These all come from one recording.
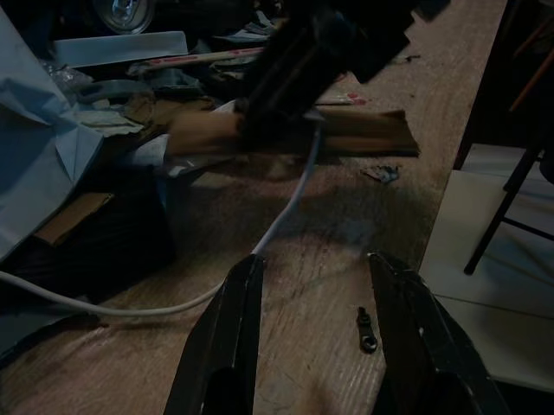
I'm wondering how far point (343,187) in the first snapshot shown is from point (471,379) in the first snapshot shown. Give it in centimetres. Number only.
18.3
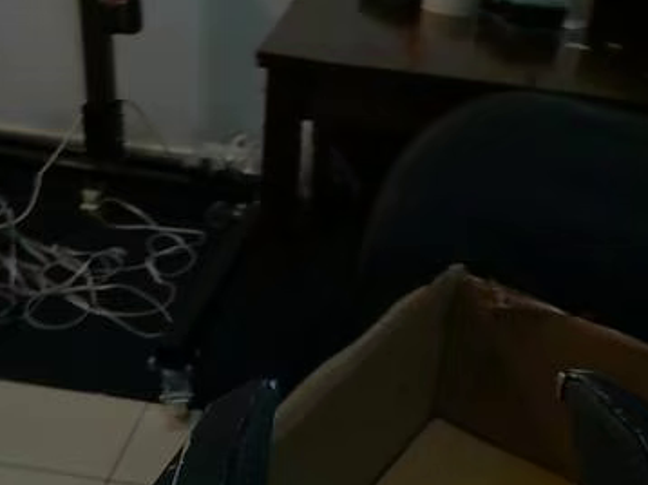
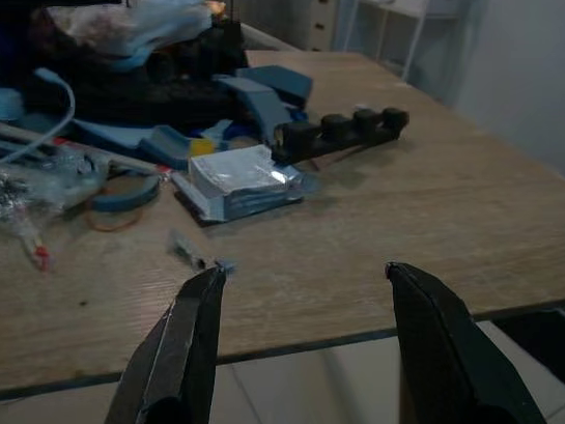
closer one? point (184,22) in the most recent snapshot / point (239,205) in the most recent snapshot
point (239,205) in the most recent snapshot
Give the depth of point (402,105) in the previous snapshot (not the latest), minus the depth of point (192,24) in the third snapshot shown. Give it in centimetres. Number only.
34.1
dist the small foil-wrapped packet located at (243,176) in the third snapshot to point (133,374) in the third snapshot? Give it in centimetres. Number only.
25.9
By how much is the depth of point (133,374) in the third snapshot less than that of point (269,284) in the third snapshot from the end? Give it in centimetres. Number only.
12.1
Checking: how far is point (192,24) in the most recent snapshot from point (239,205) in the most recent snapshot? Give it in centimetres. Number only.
26.1
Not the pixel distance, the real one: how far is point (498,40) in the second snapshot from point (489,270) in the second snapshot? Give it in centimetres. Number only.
42.6
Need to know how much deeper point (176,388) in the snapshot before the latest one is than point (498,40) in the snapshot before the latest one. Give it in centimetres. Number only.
24.3
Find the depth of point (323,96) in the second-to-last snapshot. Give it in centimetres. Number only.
81.4
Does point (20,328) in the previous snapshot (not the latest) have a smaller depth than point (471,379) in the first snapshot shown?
No
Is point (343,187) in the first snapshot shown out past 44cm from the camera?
No
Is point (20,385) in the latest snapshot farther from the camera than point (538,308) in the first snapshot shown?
No
